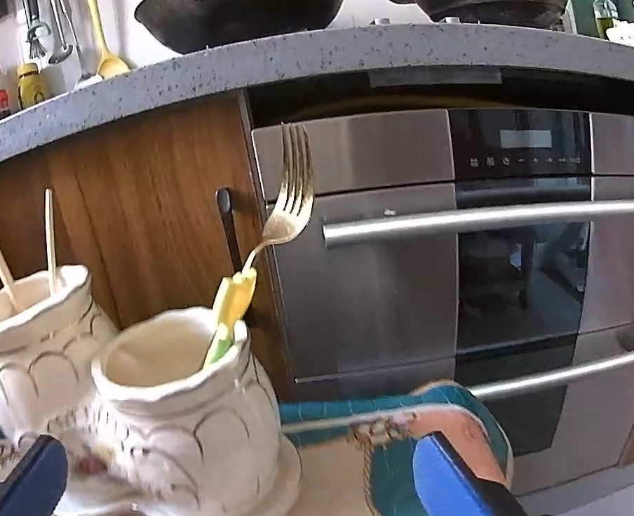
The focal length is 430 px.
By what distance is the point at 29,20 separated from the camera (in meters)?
0.733

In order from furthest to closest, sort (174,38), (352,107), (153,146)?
(174,38), (352,107), (153,146)

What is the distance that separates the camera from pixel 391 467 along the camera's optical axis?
24.6cm

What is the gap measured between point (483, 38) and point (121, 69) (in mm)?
795

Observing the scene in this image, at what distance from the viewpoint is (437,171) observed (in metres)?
0.429

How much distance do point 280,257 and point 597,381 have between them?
0.500 m

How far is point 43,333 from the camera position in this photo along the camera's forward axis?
17.6cm

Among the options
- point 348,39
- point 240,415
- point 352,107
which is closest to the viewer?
point 240,415

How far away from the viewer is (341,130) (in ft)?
1.350

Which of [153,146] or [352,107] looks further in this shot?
[352,107]

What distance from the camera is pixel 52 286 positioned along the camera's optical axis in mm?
225

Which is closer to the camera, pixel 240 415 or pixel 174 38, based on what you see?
pixel 240 415

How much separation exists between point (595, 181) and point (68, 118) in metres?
0.581

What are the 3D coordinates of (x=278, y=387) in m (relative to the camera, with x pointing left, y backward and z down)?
(0.044, -0.501, 0.155)

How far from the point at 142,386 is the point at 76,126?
28.8 cm

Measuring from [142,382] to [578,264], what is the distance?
505mm

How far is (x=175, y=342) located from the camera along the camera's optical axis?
0.223 meters

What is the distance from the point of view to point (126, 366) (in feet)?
0.665

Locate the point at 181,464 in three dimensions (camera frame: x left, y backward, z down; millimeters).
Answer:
(58, -167, 90)

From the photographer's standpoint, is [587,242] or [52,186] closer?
[52,186]

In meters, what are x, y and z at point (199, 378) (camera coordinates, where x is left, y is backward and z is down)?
(0.048, -0.168, 0.049)

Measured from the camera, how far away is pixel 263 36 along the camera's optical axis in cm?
59.7

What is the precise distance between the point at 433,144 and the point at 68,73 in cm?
85.9
